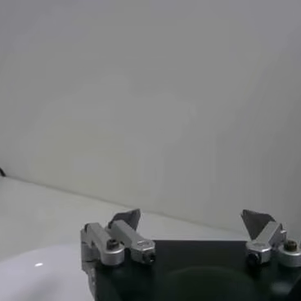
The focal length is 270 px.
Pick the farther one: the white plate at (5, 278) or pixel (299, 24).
Pixel (299, 24) lies farther out.
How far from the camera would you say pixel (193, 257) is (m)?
That's 0.146 m.
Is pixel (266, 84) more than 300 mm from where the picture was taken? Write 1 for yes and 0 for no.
1
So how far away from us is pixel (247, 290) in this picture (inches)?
Its depth is about 4.6 in.
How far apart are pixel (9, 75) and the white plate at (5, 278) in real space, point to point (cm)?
It comes to 43.5 cm.
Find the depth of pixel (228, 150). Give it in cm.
I'd estimate 51.1 cm.
